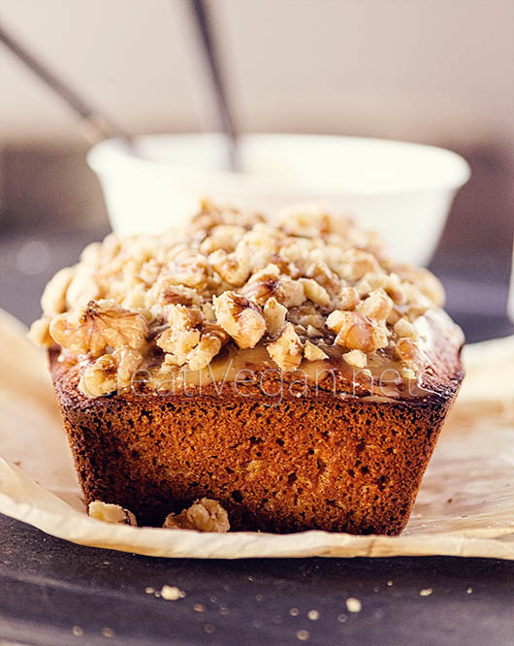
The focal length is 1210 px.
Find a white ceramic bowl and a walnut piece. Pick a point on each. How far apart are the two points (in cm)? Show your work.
White ceramic bowl: at (286, 180), depth ≈ 43.0 cm
Walnut piece: at (99, 329), depth ≈ 26.7 cm
Gap in the image plane ≈ 6.9 cm
Depth gap = 43.0 − 26.7 = 16.3 cm
Straight-line distance = √(gap in the image plane² + depth gap²) = √(6.9² + 16.3²) = 17.7 cm
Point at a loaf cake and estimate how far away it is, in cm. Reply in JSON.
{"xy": [252, 372], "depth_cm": 26.3}
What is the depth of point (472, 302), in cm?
45.1
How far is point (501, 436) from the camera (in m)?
0.333
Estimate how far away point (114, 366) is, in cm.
26.5
